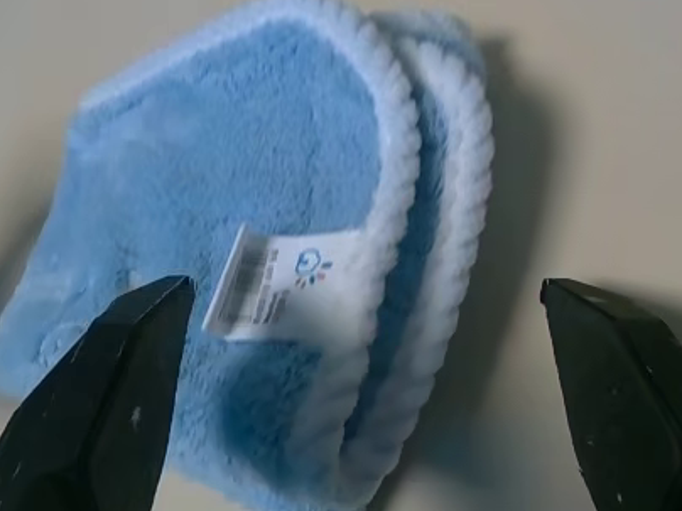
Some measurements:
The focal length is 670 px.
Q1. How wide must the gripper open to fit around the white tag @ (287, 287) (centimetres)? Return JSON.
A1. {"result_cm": 2.3}

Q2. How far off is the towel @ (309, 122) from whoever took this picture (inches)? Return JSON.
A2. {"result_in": 6.1}

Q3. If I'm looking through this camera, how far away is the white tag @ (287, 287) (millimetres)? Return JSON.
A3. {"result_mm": 142}

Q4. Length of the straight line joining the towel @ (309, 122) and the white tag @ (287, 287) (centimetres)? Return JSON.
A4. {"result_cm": 4.0}

